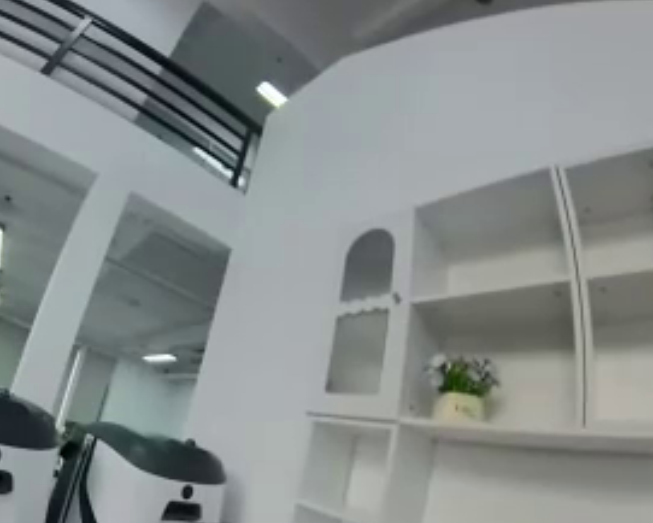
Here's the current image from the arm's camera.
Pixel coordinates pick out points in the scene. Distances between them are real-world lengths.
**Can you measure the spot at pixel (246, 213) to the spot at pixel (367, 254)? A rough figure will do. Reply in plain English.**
approx 1.6 m

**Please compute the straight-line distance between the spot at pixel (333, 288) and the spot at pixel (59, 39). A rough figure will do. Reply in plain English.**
That's roughly 2.7 m.

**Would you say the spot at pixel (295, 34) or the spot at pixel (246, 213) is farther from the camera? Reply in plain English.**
The spot at pixel (295, 34) is deeper.

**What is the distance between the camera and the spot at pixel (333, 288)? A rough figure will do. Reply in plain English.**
1.2 m.

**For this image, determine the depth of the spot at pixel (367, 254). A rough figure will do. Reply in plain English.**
It's roughly 1.2 m from the lens.

